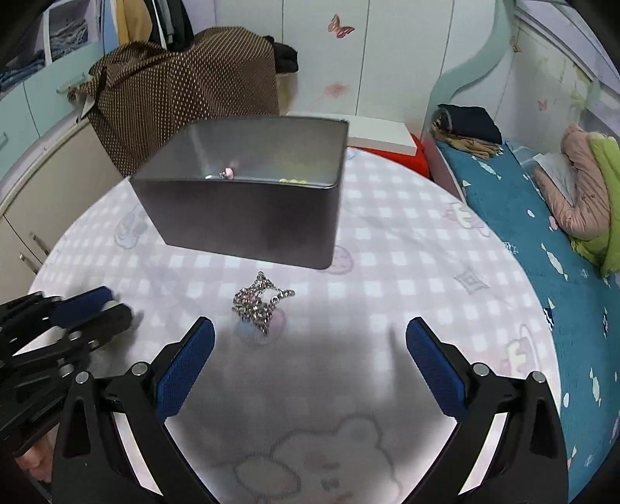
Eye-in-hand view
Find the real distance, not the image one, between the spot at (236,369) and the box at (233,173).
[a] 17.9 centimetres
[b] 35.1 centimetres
[a]
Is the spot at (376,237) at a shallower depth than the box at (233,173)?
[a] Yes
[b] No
[a]
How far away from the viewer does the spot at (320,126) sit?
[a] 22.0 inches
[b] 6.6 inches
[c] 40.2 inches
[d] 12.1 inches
[b]
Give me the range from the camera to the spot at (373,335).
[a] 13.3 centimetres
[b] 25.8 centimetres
[a]
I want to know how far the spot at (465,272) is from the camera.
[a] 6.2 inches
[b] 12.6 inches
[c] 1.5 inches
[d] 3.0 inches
[a]
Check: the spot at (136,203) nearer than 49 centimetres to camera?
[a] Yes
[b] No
[a]
